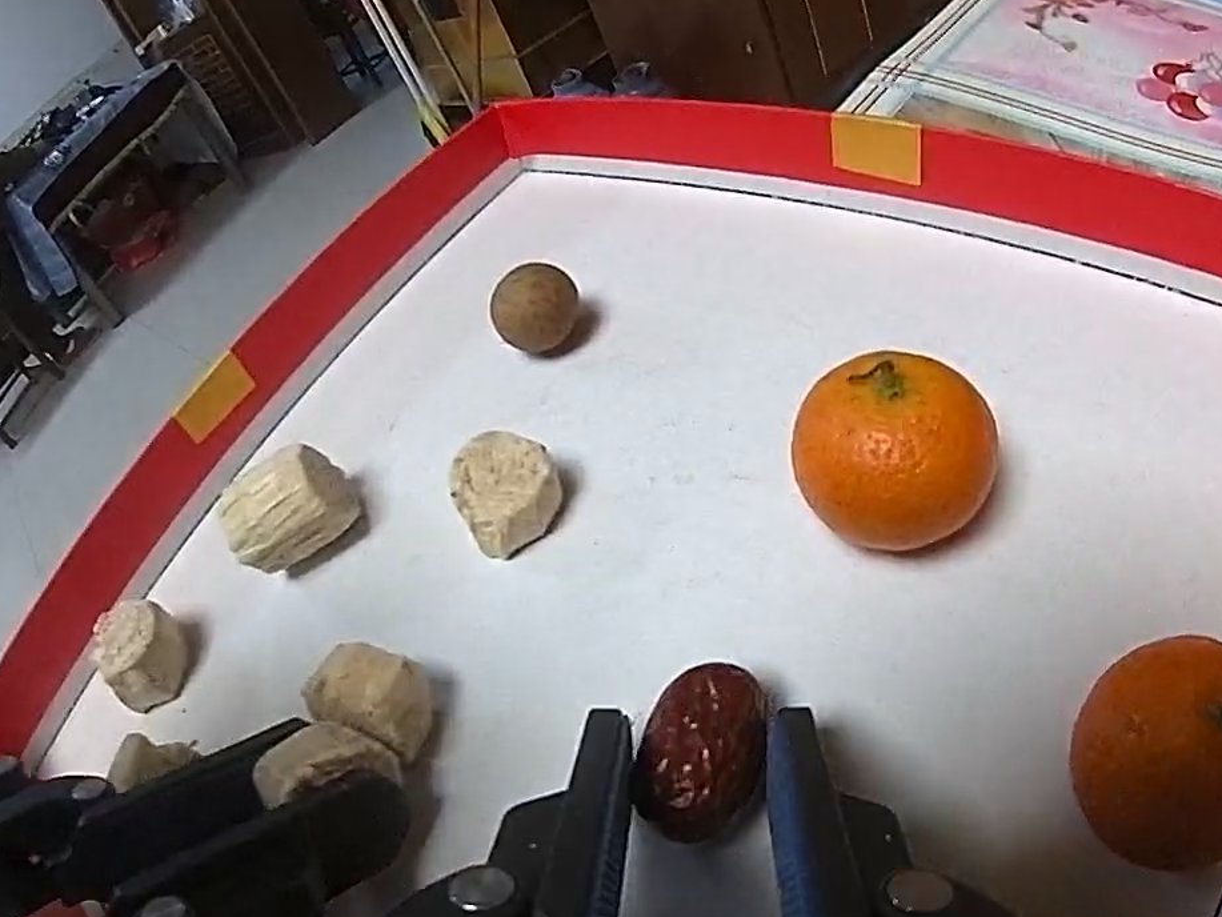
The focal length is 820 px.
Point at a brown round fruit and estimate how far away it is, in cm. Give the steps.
Pixel: (533, 307)
Edge pixels: (515, 347), (555, 267)
Apparent size = √((555 - 515)² + (347 - 267)²) = 89 px
Physical size ≈ 2.1 cm
Distance from the camera = focal length × physical size / apparent size = 820 × 2.1 / 89 = 19.3 cm
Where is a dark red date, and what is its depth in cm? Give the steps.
Pixel: (700, 767)
Edge pixels: (693, 845), (708, 663)
Apparent size = √((708 - 693)² + (845 - 663)²) = 183 px
Physical size ≈ 2.8 cm
Distance from the camera = focal length × physical size / apparent size = 820 × 2.8 / 183 = 12.5 cm
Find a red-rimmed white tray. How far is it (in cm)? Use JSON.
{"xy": [970, 167], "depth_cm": 17.5}
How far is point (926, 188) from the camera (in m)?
0.187
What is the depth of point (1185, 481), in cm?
13.7
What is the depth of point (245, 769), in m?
0.122
